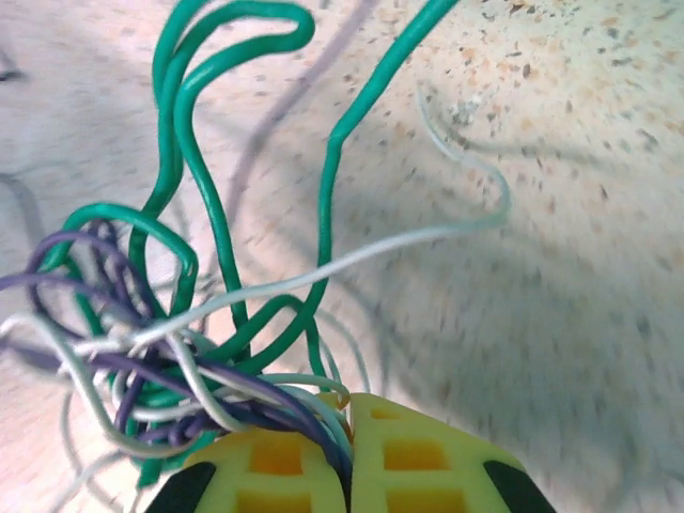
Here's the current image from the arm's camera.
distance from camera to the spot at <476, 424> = 11.4 cm.
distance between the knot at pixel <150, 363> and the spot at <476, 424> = 8.6 cm.
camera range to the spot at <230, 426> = 7.0 cm.
